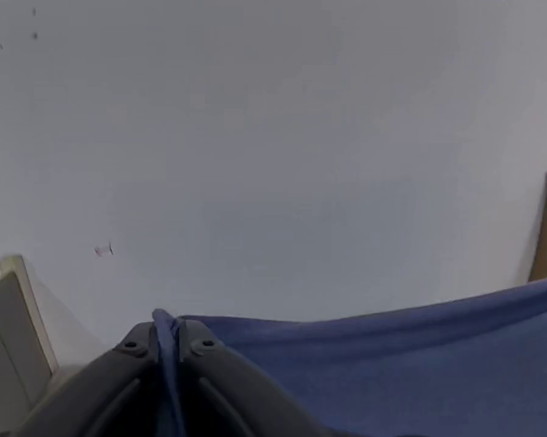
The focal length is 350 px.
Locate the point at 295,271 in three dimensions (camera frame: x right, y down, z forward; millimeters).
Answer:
(55, 127, 846)

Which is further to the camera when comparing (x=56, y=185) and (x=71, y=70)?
(x=56, y=185)

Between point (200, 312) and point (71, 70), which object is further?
point (200, 312)

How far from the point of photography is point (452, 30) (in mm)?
681

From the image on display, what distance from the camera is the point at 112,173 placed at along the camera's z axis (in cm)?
71.0

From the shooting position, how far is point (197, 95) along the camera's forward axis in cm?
67.5

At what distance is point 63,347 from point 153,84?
0.813m

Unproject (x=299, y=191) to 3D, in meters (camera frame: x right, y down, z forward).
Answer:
(0.060, -0.059, 0.775)

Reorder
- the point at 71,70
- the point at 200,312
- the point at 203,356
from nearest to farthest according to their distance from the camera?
1. the point at 203,356
2. the point at 71,70
3. the point at 200,312

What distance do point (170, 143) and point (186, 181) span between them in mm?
92

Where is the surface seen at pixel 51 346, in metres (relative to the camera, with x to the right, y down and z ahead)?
(-0.642, 0.414, 0.859)

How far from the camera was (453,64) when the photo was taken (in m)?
0.711

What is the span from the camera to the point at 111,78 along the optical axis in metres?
0.636

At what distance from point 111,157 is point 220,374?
726mm

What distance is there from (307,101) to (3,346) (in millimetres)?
910

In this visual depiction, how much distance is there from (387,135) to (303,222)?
274 mm

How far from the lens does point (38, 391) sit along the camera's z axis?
73.8 cm

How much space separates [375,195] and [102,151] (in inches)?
24.86

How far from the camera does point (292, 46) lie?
0.663 meters

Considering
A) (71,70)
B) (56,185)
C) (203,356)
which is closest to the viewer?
(203,356)

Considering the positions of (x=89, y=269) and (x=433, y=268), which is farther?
(x=433, y=268)

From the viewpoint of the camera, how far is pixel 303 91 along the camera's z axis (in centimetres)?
69.9

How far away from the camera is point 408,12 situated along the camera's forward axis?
0.659 m
